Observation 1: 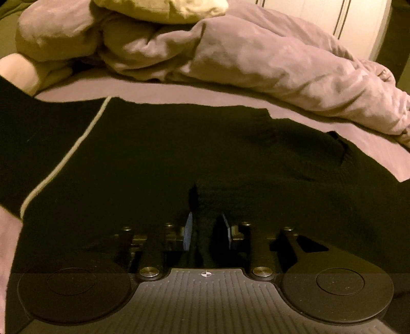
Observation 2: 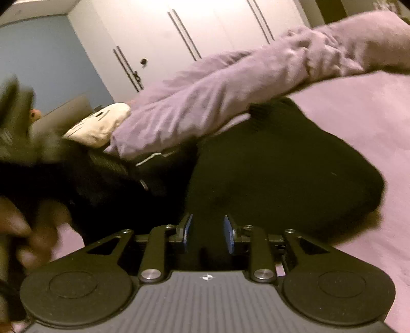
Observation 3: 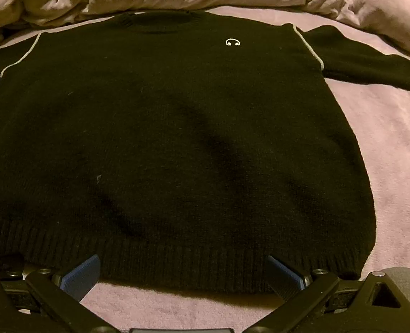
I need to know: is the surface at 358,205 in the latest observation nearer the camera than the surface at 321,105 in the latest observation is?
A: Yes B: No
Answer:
A
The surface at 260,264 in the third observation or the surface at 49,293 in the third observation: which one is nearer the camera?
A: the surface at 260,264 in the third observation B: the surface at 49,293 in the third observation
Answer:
B
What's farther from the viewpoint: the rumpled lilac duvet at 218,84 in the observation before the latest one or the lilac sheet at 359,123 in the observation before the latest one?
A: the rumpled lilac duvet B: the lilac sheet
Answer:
A
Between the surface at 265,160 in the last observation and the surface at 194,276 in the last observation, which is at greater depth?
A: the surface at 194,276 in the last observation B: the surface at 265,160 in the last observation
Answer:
B
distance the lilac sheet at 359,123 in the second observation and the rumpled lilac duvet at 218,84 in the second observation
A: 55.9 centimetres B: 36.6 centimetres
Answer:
B
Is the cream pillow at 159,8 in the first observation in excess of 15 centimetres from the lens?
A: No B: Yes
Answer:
B
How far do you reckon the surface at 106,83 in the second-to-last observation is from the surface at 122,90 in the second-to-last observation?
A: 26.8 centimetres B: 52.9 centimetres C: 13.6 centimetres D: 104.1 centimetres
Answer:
A
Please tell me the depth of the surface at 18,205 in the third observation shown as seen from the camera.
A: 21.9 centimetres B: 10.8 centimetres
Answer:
A
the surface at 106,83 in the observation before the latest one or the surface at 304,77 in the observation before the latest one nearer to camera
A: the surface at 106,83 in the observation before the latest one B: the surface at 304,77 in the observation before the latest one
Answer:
B
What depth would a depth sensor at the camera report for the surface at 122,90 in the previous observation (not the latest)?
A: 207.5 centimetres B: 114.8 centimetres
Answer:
A
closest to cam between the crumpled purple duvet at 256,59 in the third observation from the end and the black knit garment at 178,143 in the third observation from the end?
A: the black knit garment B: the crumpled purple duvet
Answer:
A
